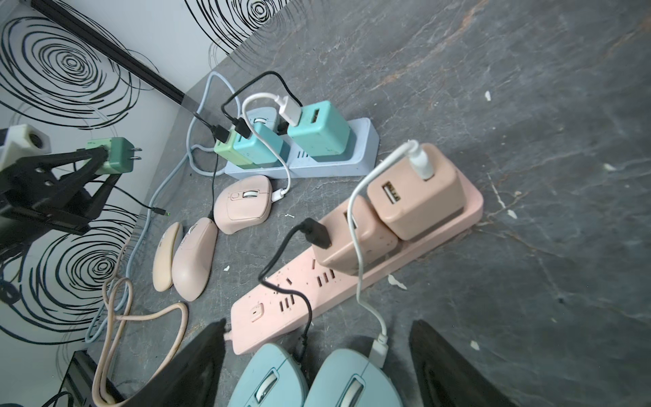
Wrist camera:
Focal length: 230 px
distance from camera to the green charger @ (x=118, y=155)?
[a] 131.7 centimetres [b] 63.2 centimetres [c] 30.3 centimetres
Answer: c
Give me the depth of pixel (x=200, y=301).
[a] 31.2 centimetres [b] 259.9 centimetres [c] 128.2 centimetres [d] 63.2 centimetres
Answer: a
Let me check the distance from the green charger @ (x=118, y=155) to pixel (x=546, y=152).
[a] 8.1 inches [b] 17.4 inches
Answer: b
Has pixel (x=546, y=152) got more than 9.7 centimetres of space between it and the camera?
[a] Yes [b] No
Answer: a
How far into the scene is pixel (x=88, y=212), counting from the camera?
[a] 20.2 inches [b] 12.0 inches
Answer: b
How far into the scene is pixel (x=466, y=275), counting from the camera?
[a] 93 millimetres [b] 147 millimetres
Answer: b
